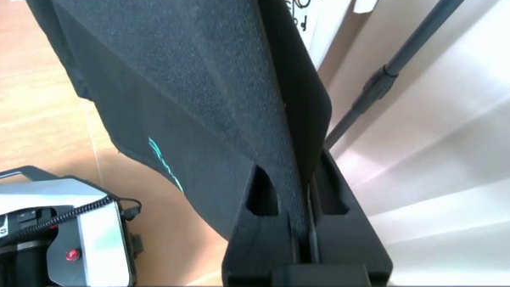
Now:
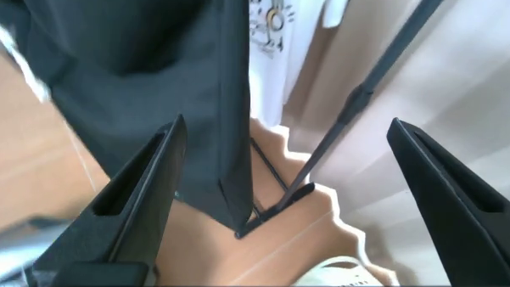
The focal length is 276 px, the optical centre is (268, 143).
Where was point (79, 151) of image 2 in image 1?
[86, 112]
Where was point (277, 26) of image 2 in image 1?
[304, 3]
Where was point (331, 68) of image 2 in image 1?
[355, 61]
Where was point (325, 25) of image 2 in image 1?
[356, 10]
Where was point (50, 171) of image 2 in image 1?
[54, 126]
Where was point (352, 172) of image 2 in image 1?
[360, 178]
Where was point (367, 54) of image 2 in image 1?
[396, 48]
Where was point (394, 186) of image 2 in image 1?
[403, 198]
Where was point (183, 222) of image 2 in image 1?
[176, 200]
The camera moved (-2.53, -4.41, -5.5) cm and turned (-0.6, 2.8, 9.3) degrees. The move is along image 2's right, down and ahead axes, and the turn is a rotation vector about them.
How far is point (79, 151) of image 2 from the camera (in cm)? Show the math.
Match in image 1: (86, 112)
Lens distortion: small
With the camera's turn undone = (86, 112) rotated by (0.6, -2.8, -9.3) degrees = (63, 140)
Parallax in x = 63 - 79 = -16 px
Pixels from centre = 63 - 268 = -205 px
Depth = (focal length * move right - pixels from centre * move ahead) / parallax = (276 * (-2.53) - (-205) * (-5.5)) / (-16) = (-698.28 - 1127.5) / (-16) = -1825.78 / (-16) = 114.1 cm
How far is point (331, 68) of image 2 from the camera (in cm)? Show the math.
Match in image 1: (355, 61)
Lens distortion: small
With the camera's turn undone = (355, 61) rotated by (0.6, -2.8, -9.3) degrees = (326, 47)
Parallax in y = 47 - 68 = -21 px
Pixels from centre = 47 - 143 = -96 px
Depth = (focal length * move down - pixels from centre * move ahead) / parallax = (276 * (-4.41) - (-96) * (-5.5)) / (-21) = (-1217.16 - 528) / (-21) = -1745.16 / (-21) = 83.1 cm
